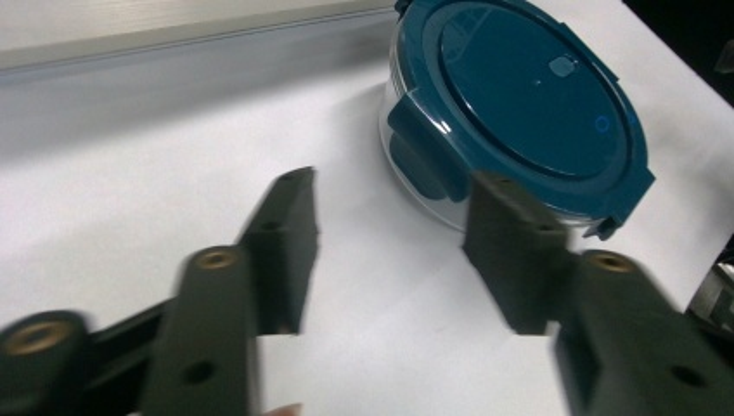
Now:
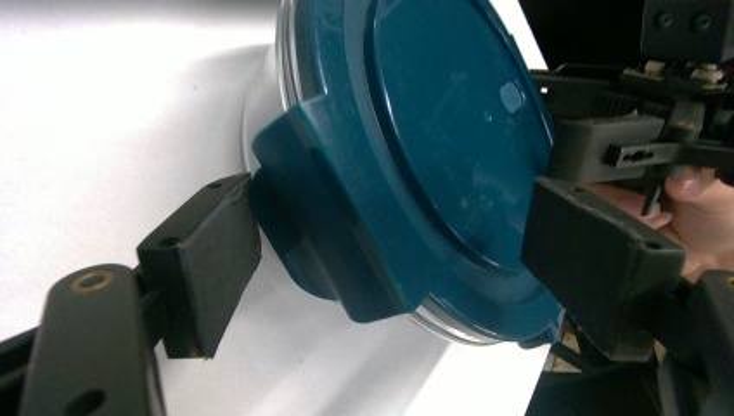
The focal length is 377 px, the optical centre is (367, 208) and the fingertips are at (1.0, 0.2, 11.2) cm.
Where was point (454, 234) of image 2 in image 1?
[514, 151]
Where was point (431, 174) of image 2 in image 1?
[492, 118]
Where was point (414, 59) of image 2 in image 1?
[473, 59]
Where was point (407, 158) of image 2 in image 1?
[474, 113]
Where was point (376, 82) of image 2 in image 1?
[447, 76]
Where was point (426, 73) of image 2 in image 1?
[483, 65]
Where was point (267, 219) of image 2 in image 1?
[405, 164]
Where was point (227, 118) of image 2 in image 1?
[369, 129]
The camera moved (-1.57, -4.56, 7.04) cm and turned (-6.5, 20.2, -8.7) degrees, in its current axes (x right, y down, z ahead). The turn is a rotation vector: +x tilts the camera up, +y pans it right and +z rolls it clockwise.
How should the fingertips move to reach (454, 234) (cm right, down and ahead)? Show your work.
Match in image 1: (514, 151)
Lens distortion: small
With the camera's turn undone = (514, 151) rotated by (6.5, -20.2, 8.7) degrees = (386, 124)
Parallax in y = 124 - 234 = -110 px
Pixels from centre = 124 - 208 = -84 px
Depth = (focal length × move down - pixels from centre × move ahead) / parallax = (377 × (-4.56) - (-84) × 7.04) / (-110) = (-1719.12 - (-591.36)) / (-110) = -1127.76 / (-110) = 10.3 cm
Right of the camera = (x - centre x) × depth / focal length = (454 - 367) × 10.3 / 377 = 2.4 cm
Down from the camera = (y - centre y) × depth / focal length = (234 - 208) × 10.3 / 377 = 0.7 cm
Offset = (right, down, depth) - fingertips = (2.4, 0.7, 10.3) - (1.0, 0.2, 11.2) = (1.4, 0.5, -0.9) cm
Between the fingers? yes
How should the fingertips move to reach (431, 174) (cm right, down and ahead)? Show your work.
Match in image 1: (492, 118)
Lens distortion: small
With the camera's turn undone = (492, 118) rotated by (6.5, -20.2, 8.7) degrees = (372, 87)
Parallax in y = 87 - 174 = -87 px
Pixels from centre = 87 - 208 = -121 px
Depth = (focal length × move down - pixels from centre × move ahead) / parallax = (377 × (-4.56) - (-121) × 7.04) / (-87) = (-1719.12 - (-851.84)) / (-87) = -867.28 / (-87) = 10.0 cm
Right of the camera = (x - centre x) × depth / focal length = (431 - 367) × 10.0 / 377 = 1.7 cm
Down from the camera = (y - centre y) × depth / focal length = (174 - 208) × 10.0 / 377 = -0.9 cm
Offset = (right, down, depth) - fingertips = (1.7, -0.9, 10.0) - (1.0, 0.2, 11.2) = (0.7, -1.1, -1.2) cm
Between the fingers? maybe
